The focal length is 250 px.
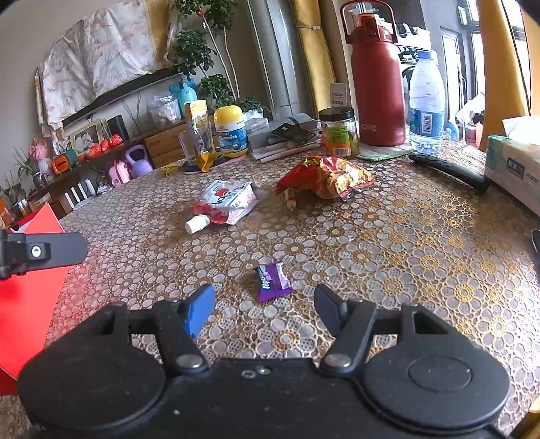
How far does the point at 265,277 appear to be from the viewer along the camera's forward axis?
20.9 centimetres

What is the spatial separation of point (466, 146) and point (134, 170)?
173.9 centimetres

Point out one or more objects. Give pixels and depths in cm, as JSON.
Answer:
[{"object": "purple candy", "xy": [272, 281], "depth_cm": 20.7}, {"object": "table", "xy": [405, 243], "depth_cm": 21.7}]

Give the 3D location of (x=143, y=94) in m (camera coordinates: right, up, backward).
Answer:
(-0.906, 1.002, -1.507)

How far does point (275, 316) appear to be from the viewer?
186mm

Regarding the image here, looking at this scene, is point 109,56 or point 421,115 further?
point 109,56

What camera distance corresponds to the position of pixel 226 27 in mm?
1257

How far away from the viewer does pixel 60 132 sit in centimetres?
130.4

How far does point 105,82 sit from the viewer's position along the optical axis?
1.24 metres

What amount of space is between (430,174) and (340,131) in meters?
0.16

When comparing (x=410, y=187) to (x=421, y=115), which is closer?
(x=410, y=187)

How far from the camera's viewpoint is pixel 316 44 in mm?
1186

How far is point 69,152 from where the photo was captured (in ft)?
4.51

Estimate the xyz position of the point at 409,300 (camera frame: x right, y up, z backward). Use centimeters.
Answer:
(11.1, -5.4, -16.7)

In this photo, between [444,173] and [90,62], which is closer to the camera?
[444,173]

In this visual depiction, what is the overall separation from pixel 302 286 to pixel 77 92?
204.3 cm

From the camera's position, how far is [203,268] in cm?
25.1

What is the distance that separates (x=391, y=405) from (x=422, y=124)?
442mm
